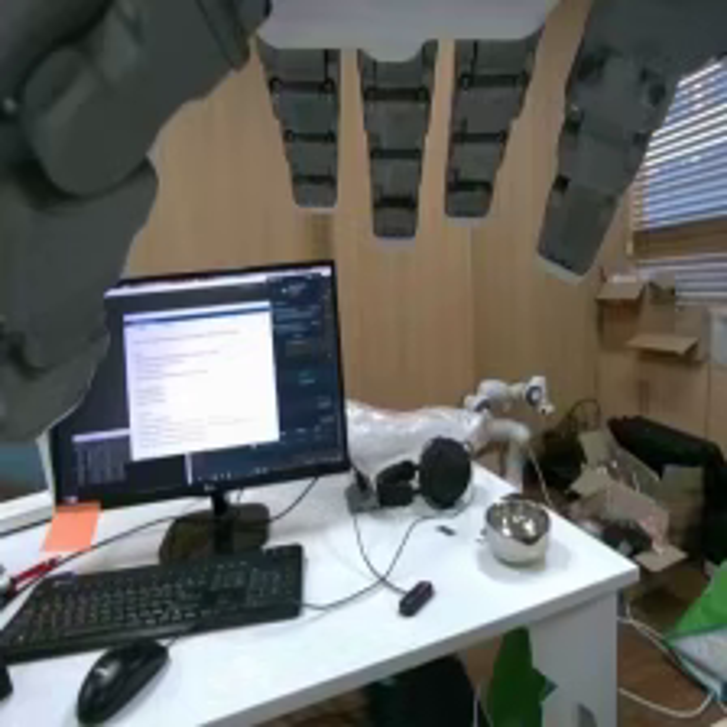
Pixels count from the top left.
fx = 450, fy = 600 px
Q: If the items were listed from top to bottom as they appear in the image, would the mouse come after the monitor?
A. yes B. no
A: A
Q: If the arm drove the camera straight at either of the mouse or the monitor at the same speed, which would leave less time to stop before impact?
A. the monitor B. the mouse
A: B
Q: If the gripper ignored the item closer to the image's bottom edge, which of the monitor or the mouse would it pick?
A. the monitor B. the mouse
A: A
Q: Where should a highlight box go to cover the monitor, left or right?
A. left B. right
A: A
